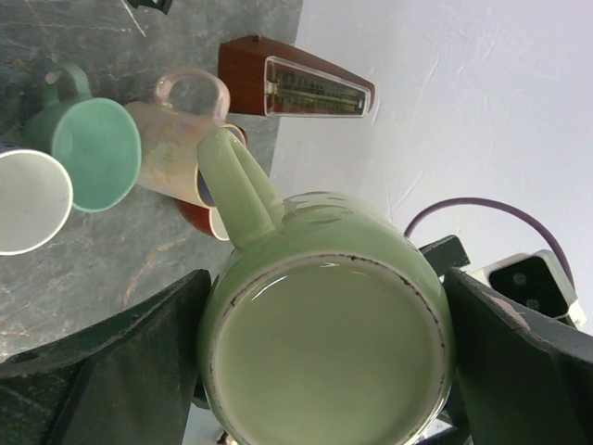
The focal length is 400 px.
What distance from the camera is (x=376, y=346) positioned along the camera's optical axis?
0.373ft

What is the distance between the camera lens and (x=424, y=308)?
0.111 m

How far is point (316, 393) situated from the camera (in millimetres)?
118

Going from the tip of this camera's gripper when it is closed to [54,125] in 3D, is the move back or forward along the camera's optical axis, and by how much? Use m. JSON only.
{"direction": "forward", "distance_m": 0.154}

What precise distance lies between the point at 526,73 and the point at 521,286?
51.2cm

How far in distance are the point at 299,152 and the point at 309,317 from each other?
2.271ft

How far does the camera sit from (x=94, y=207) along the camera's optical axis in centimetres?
35.5

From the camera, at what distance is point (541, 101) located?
2.011ft

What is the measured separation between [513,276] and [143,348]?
9.56 inches

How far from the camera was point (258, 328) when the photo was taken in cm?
11.3

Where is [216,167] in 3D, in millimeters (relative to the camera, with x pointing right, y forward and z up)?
(-26, 134, 18)

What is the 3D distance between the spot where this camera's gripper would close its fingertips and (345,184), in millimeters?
629

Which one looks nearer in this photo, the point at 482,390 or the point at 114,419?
the point at 114,419

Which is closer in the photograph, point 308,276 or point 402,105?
point 308,276

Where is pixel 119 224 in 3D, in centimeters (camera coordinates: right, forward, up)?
(-19.8, 47.1, -0.3)

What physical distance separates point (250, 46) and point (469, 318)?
514 mm

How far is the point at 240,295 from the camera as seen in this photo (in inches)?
4.39

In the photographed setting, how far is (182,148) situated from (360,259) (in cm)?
30.2

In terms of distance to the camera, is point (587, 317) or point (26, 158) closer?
point (26, 158)

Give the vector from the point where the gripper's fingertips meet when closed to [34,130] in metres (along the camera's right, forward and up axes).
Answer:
(-0.207, 0.169, 0.088)

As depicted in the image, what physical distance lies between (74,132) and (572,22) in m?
0.693

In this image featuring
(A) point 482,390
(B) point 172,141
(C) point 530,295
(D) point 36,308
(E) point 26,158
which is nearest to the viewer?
(A) point 482,390

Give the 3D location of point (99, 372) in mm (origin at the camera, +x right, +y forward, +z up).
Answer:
(-35, 75, -27)

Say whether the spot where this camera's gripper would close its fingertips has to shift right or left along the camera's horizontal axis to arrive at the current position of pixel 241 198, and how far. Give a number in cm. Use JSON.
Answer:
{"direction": "left", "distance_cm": 2.9}

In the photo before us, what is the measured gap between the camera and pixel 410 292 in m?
0.110

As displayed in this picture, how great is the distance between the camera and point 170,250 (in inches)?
22.40

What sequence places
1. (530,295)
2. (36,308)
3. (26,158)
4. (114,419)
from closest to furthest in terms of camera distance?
(114,419) < (530,295) < (26,158) < (36,308)
